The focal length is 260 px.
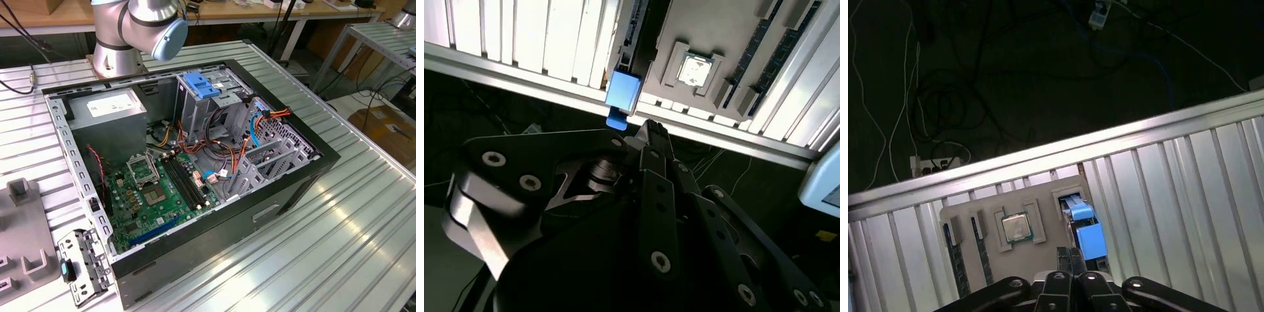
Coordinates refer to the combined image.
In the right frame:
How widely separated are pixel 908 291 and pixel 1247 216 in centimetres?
49.7

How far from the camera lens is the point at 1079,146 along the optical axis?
1.208 ft

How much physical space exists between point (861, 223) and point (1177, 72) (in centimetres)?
131.5

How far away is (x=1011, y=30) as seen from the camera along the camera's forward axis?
1.212 meters

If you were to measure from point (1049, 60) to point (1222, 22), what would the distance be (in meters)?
0.857

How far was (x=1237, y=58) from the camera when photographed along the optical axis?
1.227 m

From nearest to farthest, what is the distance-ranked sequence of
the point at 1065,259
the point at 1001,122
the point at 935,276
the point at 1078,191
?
1. the point at 1065,259
2. the point at 1078,191
3. the point at 935,276
4. the point at 1001,122

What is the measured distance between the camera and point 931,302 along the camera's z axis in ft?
1.179

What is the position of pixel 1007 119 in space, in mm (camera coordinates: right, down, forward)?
(-228, -186, 1207)

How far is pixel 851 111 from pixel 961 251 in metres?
1.269

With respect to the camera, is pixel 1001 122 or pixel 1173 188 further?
pixel 1001 122

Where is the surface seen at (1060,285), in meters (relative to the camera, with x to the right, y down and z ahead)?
(0.002, 0.052, 0.105)

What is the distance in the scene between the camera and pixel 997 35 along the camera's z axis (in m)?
1.212

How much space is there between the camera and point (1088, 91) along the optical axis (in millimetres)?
1211

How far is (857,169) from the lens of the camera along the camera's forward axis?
1.208 metres

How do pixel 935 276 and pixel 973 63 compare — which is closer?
pixel 935 276

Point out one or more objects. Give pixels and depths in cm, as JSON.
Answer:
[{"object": "grey tray", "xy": [978, 205], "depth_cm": 35.5}, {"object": "bright-blue-edged disk", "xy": [1086, 237], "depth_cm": 20.5}]

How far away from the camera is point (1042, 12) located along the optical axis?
121.2 centimetres
